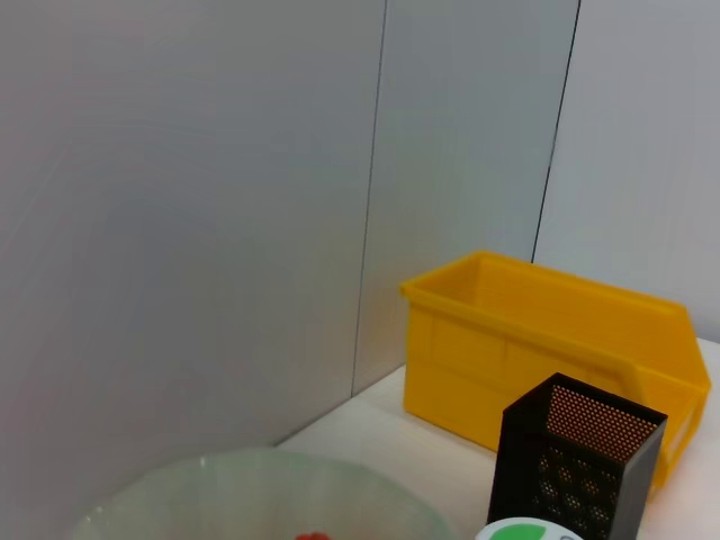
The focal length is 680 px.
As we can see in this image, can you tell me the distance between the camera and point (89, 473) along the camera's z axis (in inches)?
15.48

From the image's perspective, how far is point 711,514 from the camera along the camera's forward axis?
0.498 m

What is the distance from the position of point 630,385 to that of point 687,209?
425 mm

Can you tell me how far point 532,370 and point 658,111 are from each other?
438mm

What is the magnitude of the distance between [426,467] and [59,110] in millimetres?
361

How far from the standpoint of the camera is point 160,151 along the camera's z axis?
1.226 feet

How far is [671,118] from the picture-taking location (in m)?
0.780

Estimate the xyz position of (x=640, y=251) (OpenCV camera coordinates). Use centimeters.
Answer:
(34.8, -2.6, 83.5)

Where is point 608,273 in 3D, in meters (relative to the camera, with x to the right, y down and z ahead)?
(0.319, 0.002, 0.862)

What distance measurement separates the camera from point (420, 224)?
63.4 cm

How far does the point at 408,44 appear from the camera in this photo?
1.778 ft

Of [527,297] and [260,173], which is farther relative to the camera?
[527,297]

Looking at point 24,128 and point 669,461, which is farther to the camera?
point 669,461

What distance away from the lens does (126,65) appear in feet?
1.128

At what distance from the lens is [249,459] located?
426mm

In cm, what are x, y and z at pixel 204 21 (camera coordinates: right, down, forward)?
(-8.1, -13.6, 37.5)

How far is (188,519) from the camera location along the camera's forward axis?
1.326 feet

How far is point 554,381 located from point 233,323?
21.4 centimetres

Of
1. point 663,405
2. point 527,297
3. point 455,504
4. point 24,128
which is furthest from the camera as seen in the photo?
point 527,297

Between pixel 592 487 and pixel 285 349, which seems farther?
pixel 285 349

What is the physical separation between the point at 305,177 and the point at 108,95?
16.6cm

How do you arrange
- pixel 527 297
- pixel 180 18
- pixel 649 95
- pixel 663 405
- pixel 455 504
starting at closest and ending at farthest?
pixel 180 18, pixel 455 504, pixel 663 405, pixel 527 297, pixel 649 95

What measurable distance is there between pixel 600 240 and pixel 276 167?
0.540 meters
